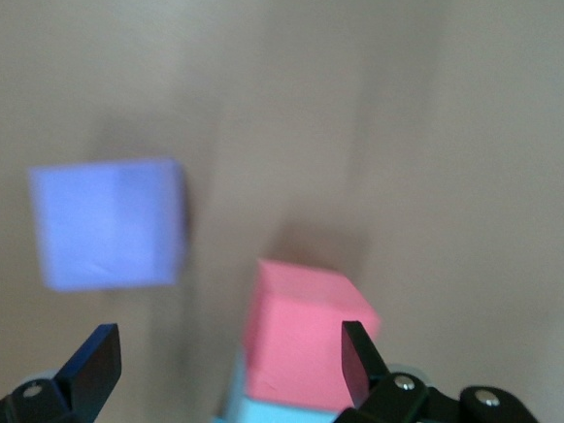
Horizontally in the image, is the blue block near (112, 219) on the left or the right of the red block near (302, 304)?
Left

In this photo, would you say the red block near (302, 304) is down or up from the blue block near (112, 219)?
Down

